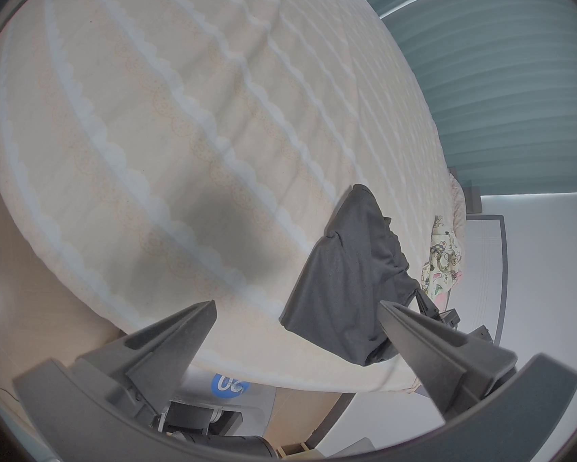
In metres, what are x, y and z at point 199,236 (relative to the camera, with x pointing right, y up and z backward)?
(-0.072, -0.005, -0.134)

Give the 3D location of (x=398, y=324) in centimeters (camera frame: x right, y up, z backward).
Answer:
(5.0, -4.4, -6.8)

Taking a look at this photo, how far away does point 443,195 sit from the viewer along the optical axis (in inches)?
29.18

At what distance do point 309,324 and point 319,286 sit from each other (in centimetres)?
4.6

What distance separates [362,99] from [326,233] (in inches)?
11.08

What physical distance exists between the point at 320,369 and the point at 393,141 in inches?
18.96

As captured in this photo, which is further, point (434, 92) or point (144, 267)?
point (434, 92)

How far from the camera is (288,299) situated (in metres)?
0.186

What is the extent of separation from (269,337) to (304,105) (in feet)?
0.905

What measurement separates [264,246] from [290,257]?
34mm

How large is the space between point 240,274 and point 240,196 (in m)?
0.070

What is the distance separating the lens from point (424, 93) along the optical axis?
89.7 centimetres

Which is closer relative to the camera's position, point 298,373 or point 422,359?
point 422,359

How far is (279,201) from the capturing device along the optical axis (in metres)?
0.177

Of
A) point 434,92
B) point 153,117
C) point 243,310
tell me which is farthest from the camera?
point 434,92

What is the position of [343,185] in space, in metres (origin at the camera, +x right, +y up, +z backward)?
(0.076, 0.064, -0.235)

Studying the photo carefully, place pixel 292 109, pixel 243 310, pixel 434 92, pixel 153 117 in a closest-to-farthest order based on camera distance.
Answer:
pixel 153 117 < pixel 243 310 < pixel 292 109 < pixel 434 92

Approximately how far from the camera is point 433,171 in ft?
2.016

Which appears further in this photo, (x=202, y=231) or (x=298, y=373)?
(x=298, y=373)

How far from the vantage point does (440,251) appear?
51.5 centimetres

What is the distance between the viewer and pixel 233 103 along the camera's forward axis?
0.463ft

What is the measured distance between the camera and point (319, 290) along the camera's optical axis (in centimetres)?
19.9

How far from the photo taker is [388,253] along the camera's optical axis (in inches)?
10.89
